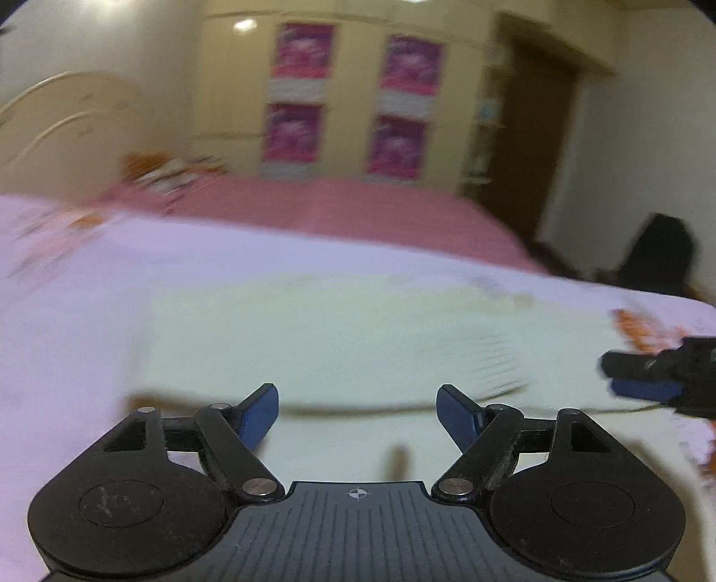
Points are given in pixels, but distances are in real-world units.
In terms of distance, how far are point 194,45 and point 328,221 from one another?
187.8 centimetres

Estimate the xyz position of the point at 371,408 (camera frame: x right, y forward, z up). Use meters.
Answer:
(0.007, 0.205, -0.062)

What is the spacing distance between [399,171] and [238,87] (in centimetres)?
132.0

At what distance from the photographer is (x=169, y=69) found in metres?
1.38

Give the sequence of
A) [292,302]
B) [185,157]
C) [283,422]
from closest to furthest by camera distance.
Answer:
[283,422] < [292,302] < [185,157]

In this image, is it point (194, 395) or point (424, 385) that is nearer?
point (194, 395)

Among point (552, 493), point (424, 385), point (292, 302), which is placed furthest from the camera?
point (292, 302)

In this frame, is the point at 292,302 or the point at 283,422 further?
the point at 292,302

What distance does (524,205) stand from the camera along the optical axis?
2.90 m

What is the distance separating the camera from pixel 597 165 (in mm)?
2251

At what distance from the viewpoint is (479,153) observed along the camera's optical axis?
2.60m

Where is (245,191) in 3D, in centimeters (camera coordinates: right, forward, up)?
(-57.7, 154.3, 59.9)

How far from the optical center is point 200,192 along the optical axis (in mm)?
1463

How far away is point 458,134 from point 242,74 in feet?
5.25

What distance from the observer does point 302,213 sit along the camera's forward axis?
1275mm

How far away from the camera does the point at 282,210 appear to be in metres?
1.32

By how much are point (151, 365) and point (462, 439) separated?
0.20 meters

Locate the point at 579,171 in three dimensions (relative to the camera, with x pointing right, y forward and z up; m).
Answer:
(2.104, 2.501, 1.335)

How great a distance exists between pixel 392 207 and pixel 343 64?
49.54 inches

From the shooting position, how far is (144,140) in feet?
4.44

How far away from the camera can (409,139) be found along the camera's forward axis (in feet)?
7.01

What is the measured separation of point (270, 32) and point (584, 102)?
112.04 inches

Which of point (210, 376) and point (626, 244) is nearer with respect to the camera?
point (210, 376)
